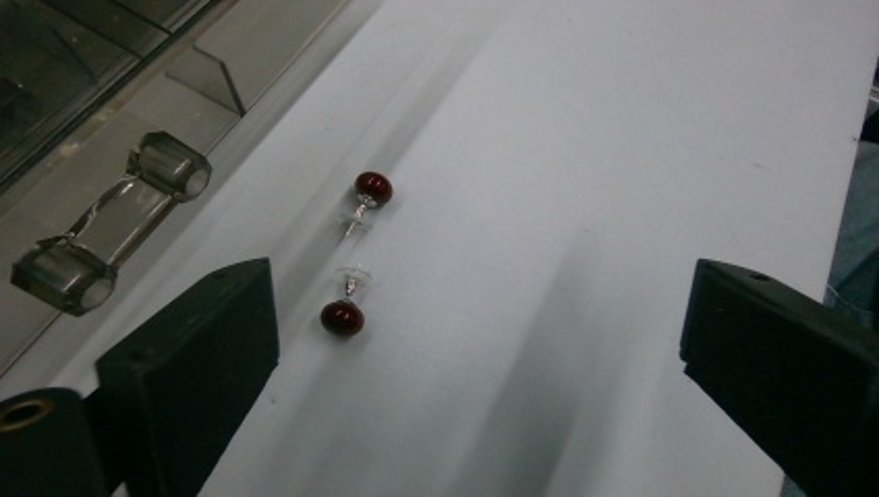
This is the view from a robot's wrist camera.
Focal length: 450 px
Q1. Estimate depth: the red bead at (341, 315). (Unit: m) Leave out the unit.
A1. 0.117

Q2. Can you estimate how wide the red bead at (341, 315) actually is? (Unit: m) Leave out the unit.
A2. 0.010

